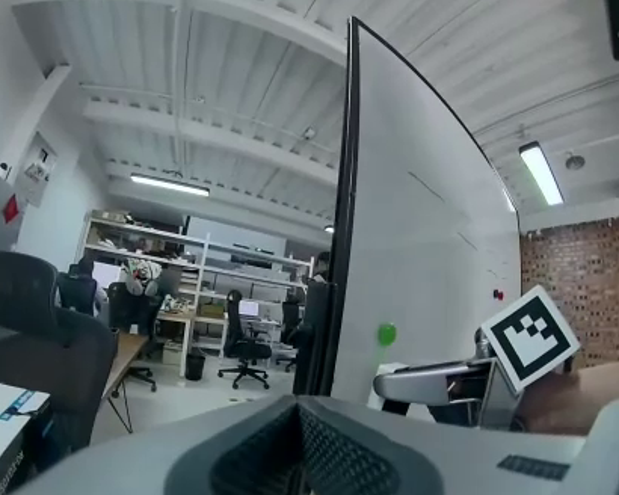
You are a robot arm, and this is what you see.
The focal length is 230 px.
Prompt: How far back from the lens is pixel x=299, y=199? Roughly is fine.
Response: 426 cm

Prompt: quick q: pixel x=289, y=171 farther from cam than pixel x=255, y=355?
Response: yes

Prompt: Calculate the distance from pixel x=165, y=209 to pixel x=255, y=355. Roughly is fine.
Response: 310 cm

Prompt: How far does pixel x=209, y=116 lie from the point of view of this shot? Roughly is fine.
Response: 238 cm

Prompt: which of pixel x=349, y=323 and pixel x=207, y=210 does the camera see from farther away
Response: pixel x=207, y=210

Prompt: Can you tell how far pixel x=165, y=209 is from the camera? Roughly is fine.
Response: 378 cm

